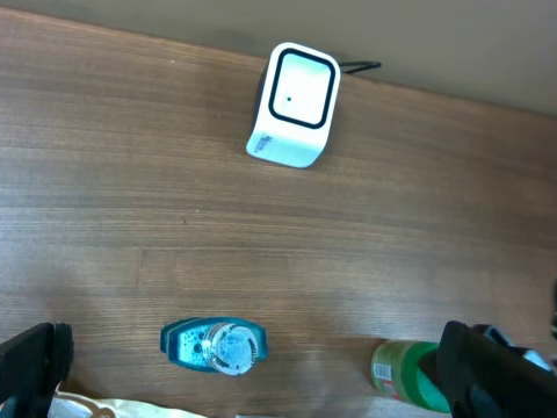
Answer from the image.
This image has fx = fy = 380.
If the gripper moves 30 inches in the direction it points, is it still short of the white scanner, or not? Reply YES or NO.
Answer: NO
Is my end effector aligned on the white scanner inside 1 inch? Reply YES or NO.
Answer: NO
